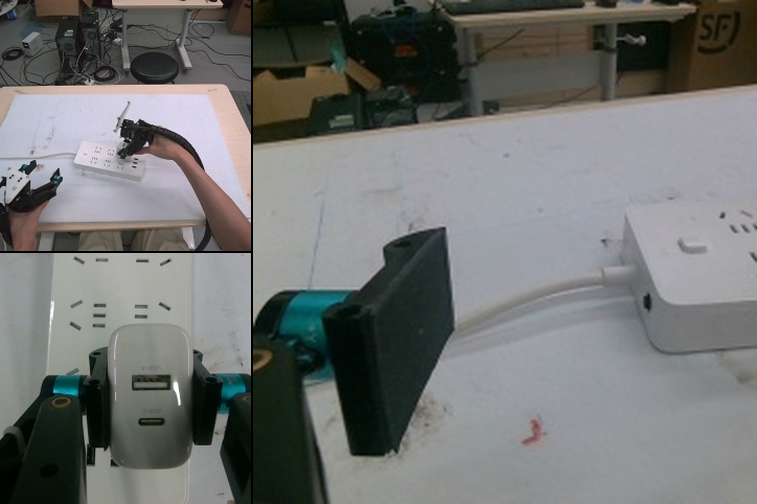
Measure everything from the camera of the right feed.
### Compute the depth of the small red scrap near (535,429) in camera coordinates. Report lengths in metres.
0.177

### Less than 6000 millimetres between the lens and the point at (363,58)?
yes

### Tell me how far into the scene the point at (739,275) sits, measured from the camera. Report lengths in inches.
7.7

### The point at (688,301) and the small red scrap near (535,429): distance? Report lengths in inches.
3.2

